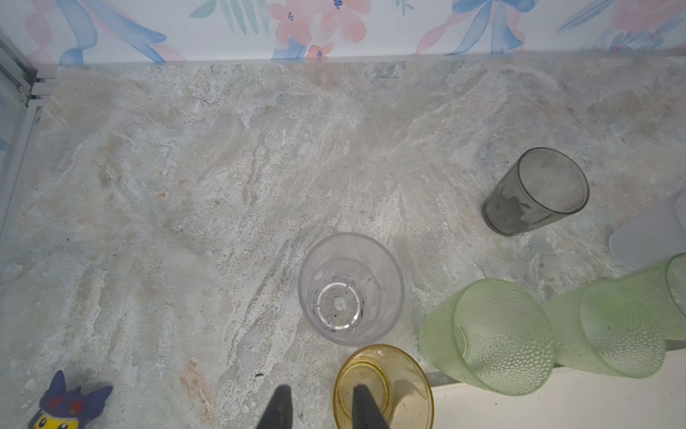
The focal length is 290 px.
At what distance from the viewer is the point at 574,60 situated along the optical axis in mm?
525

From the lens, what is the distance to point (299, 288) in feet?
0.702

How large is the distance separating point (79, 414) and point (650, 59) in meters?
0.913

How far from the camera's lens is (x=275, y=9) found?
16.04 inches

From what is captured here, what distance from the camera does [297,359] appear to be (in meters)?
0.274

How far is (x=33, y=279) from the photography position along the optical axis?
27.0 cm

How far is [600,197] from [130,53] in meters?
0.687

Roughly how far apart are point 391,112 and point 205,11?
0.929 ft

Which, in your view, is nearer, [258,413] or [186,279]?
[258,413]

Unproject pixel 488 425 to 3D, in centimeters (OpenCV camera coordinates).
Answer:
(13.9, 18.9, 27.0)

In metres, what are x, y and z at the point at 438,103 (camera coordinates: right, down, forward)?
(0.139, -0.151, 0.444)

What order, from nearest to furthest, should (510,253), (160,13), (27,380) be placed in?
(27,380) → (510,253) → (160,13)

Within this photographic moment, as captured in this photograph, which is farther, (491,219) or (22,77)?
(22,77)

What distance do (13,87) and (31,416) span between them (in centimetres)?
41.4

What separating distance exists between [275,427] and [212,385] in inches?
9.29

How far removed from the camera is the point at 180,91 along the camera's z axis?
0.394 metres

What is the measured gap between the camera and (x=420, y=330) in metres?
0.293

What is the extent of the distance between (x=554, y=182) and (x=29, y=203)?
0.591 m

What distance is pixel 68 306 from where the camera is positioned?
26.5 centimetres

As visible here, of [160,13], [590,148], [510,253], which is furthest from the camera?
[590,148]

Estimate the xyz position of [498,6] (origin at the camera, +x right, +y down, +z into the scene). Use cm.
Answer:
(23.3, -29.2, 47.1)

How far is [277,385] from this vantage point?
0.859 ft

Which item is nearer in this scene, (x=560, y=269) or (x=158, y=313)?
(x=158, y=313)
